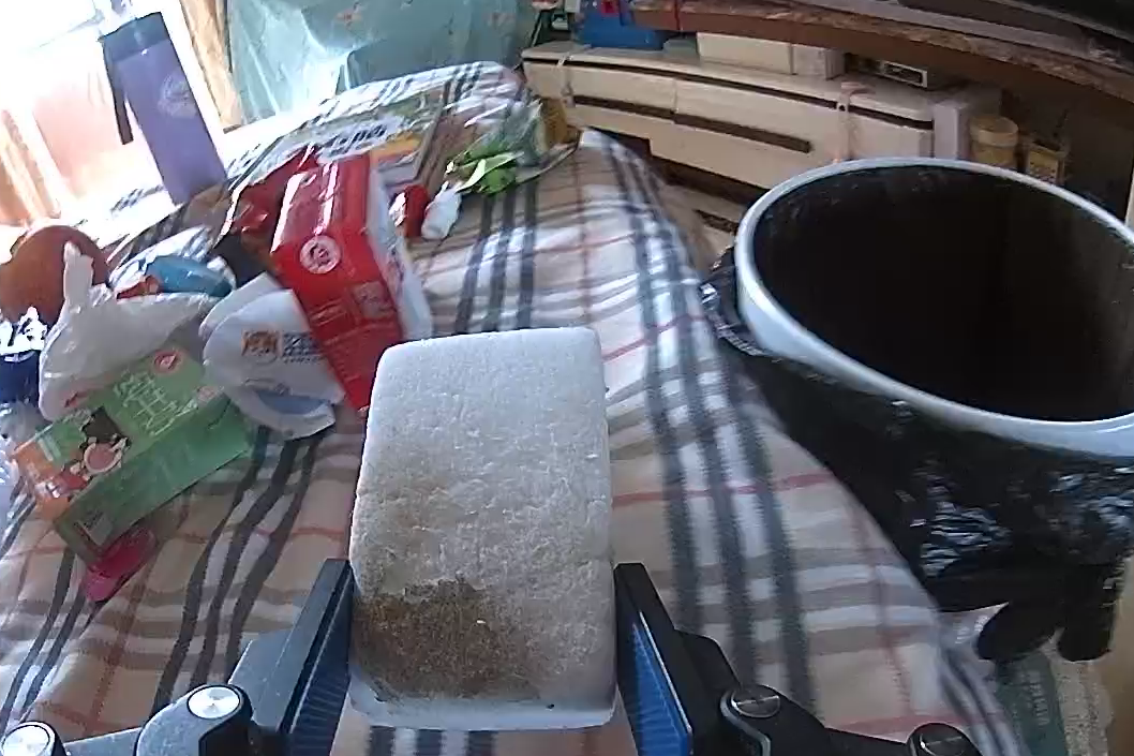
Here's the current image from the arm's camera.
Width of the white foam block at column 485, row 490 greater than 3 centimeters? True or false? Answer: true
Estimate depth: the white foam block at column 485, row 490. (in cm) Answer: 11.8
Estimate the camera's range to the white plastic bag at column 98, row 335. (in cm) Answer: 23.1
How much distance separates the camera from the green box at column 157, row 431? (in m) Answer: 0.218
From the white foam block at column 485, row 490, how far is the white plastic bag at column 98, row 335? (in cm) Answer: 19.5
